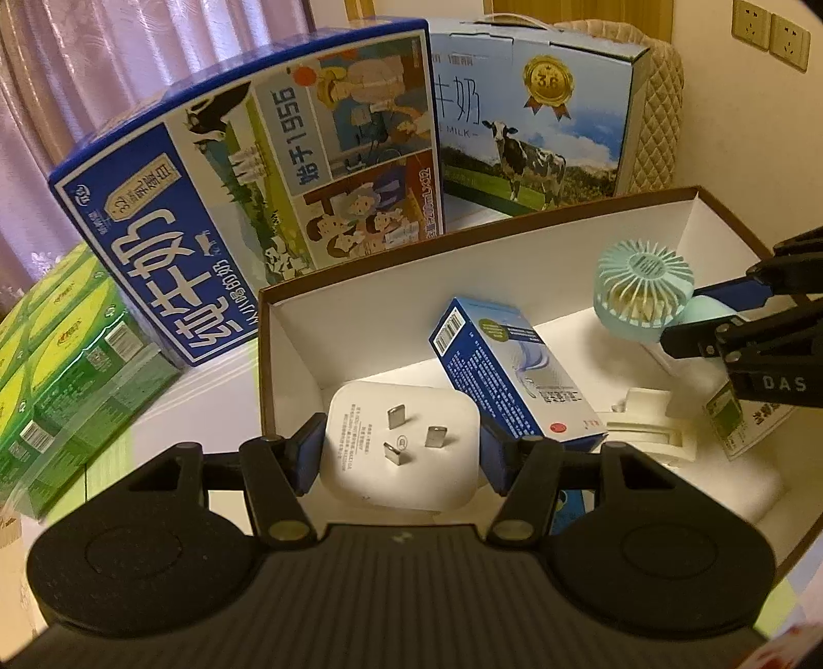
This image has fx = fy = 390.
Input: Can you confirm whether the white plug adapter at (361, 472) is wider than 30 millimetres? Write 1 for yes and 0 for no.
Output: 1
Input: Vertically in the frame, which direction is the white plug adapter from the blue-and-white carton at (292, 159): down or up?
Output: Down
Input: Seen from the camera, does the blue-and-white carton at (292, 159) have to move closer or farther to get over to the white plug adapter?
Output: Closer
